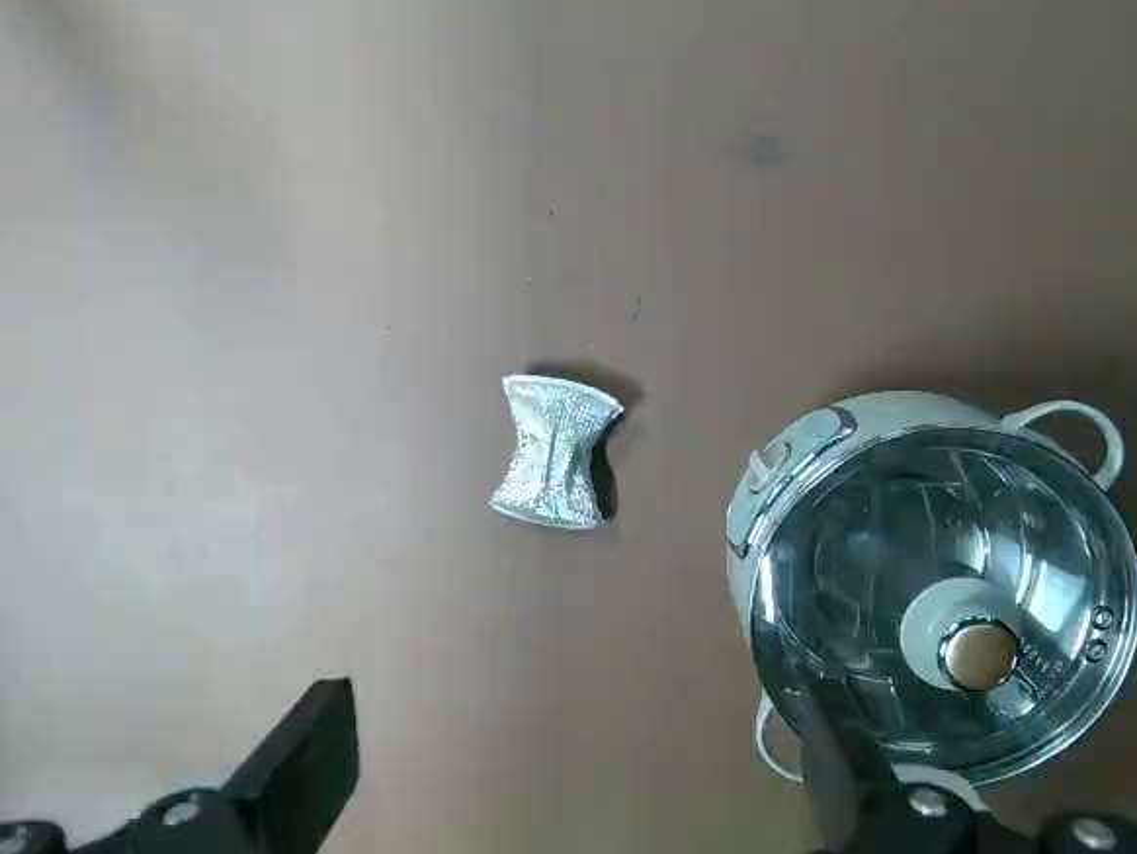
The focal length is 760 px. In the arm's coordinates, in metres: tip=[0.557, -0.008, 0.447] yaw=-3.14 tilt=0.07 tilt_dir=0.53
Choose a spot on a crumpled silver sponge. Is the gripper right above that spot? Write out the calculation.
Crumpled silver sponge: pixel (553, 456)
Where the gripper would land: (653, 405)
Gap right in the image: about -0.076 m
Gap up in the image: about -0.036 m
Image right, in the arm's axes = (cos(yaw), sin(yaw)) = (cos(-3.14), sin(-3.14)) = (-1.000, -0.002)
Image up, in the arm's axes = (-sin(yaw), cos(yaw)) = (0.002, -1.000)
Move = gap right * image right + gap up * image up = -0.076 * (-1.000, -0.002) + (-0.036) * (0.002, -1.000) = (0.076, 0.036) m
Goal = tip + move = (0.557, -0.008) + (0.076, 0.036) = (0.633, 0.028) m
Distance to move = sqrt(0.076^2 + 0.036^2) = 0.084 m
Lined up (within 0.02 m)? 0.084 >= 0.02, so no
